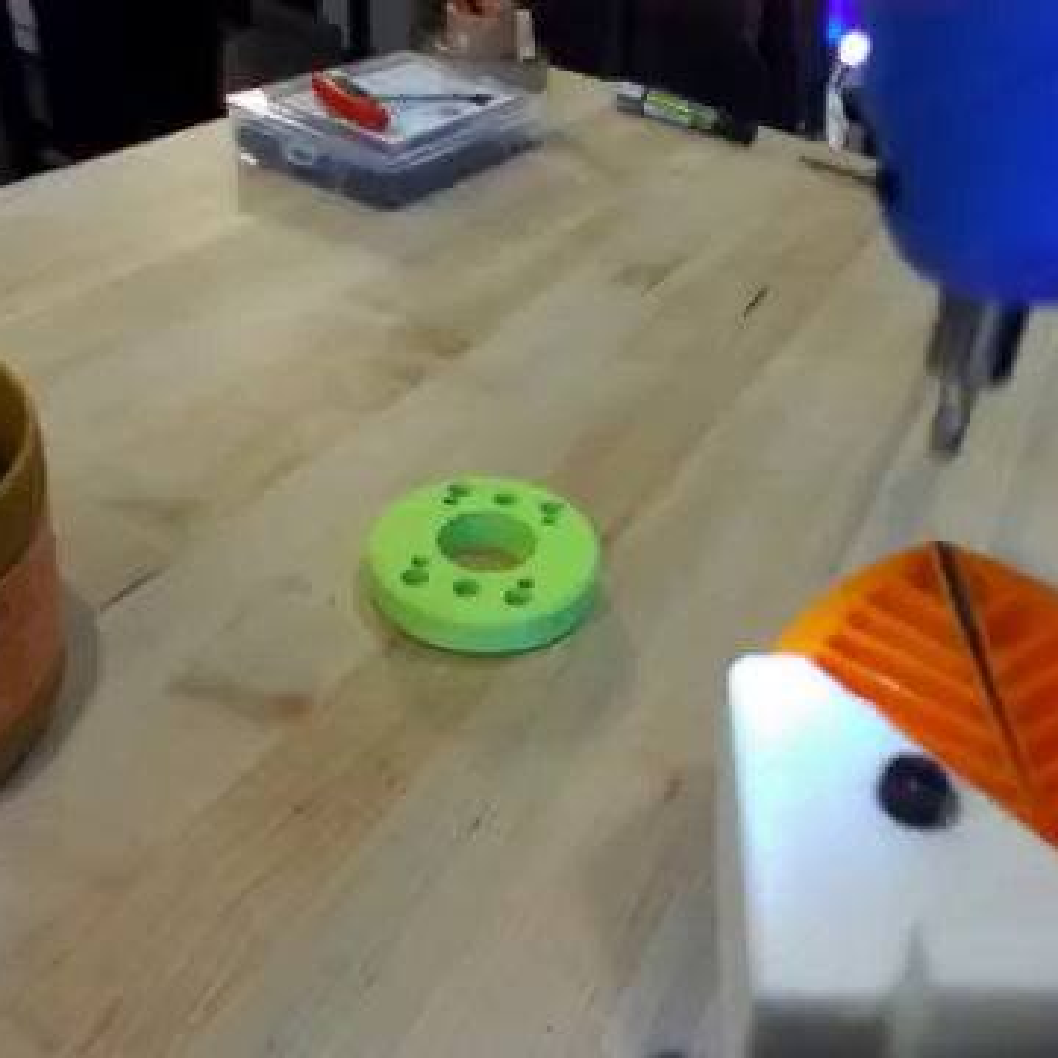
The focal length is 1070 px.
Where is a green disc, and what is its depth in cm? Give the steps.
Pixel: (483, 559)
Opposite edges: (365, 565), (598, 565)
Apparent size = 598 - 365 = 233 px
Real size ≈ 8.6 cm
Depth = focal length * real size / apparent size = 1070 * 8.6 / 233 = 39.5 cm
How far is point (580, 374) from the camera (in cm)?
56.1
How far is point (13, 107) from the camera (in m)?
2.445
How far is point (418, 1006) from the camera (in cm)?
28.5
